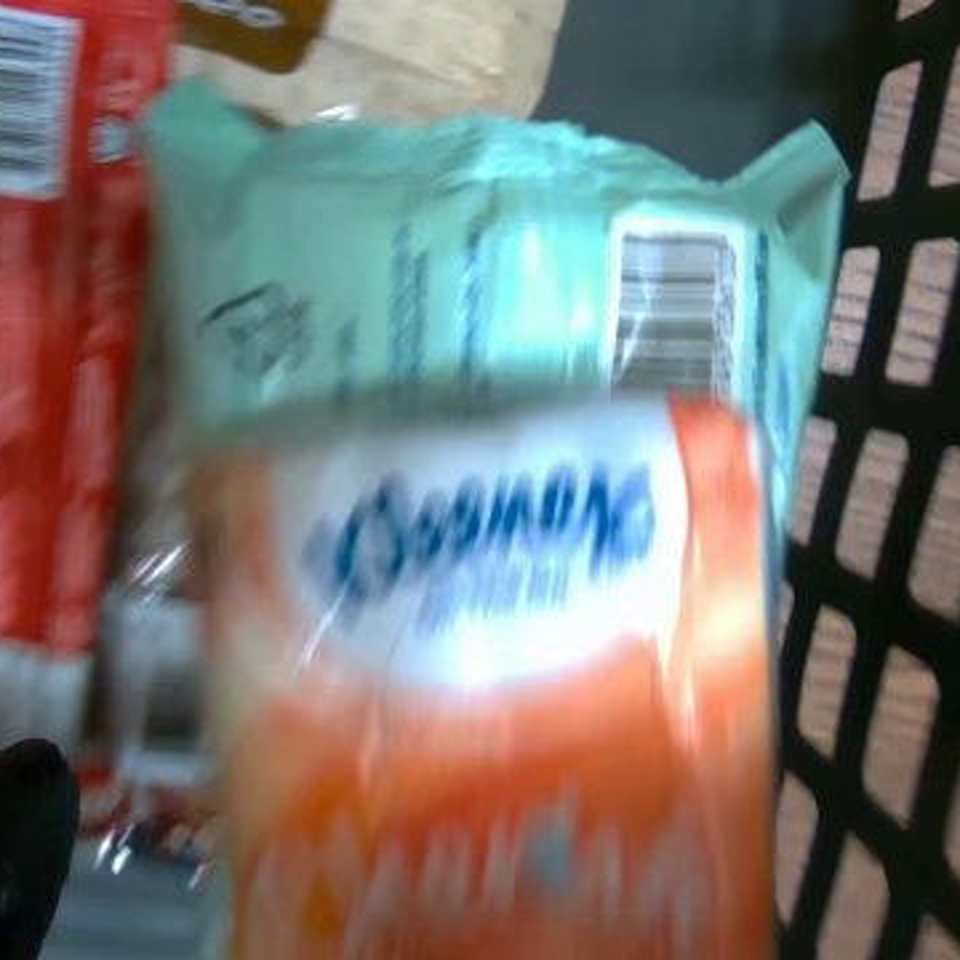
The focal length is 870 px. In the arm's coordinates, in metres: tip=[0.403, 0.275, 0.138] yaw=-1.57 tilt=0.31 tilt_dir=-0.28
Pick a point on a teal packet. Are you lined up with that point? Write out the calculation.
Teal packet: at (476, 257)
Spot straight below the gripper: (508, 788)
Offset right in the picture ≈ -0.004 m
Offset up in the picture ≈ 0.058 m
Picture right, in the arm's axes = (cos(yaw), sin(yaw)) = (cos(-1.57), sin(-1.57)) = (0.001, -1.000)
Picture up, in the arm's axes = (-sin(yaw), cos(yaw)) = (1.000, 0.001)
Move = offset right × picture right + offset up × picture up = -0.004 × (0.001, -1.000) + 0.058 × (1.000, 0.001) = (0.058, 0.004) m
Goal = tip + move = (0.403, 0.275) + (0.058, 0.004) = (0.461, 0.279) m
Distance to move = √(0.058² + 0.004²) = 0.058 m
Lined up (within 0.02 m)? 0.058 ≥ 0.02, so no
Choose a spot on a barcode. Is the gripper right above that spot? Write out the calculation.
Barcode: at (14, 102)
Spot straight below the gripper: (508, 788)
Offset right in the picture ≈ -0.084 m
Offset up in the picture ≈ 0.092 m
Picture right, in the arm's axes = (cos(yaw), sin(yaw)) = (cos(-1.57), sin(-1.57)) = (0.001, -1.000)
Picture up, in the arm's axes = (-sin(yaw), cos(yaw)) = (1.000, 0.001)
Move = offset right × picture right + offset up × picture up = -0.084 × (0.001, -1.000) + 0.092 × (1.000, 0.001) = (0.092, 0.084) m
Goal = tip + move = (0.403, 0.275) + (0.092, 0.084) = (0.495, 0.359) m
Distance to move = √(0.092² + 0.084²) = 0.125 m
Lined up (within 0.02 m)? 0.125 ≥ 0.02, so no
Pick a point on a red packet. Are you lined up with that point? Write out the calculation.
Red packet: at (73, 62)
Spot straight below the gripper: (508, 788)
Offset right in the picture ≈ -0.073 m
Offset up in the picture ≈ 0.099 m
Picture right, in the arm's axes = (cos(yaw), sin(yaw)) = (cos(-1.57), sin(-1.57)) = (0.001, -1.000)
Picture up, in the arm's axes = (-sin(yaw), cos(yaw)) = (1.000, 0.001)
Move = offset right × picture right + offset up × picture up = -0.073 × (0.001, -1.000) + 0.099 × (1.000, 0.001) = (0.099, 0.073) m
Goal = tip + move = (0.403, 0.275) + (0.099, 0.073) = (0.502, 0.348) m
Distance to move = √(0.099² + 0.073²) = 0.123 m
Lined up (within 0.02 m)? 0.123 ≥ 0.02, so no
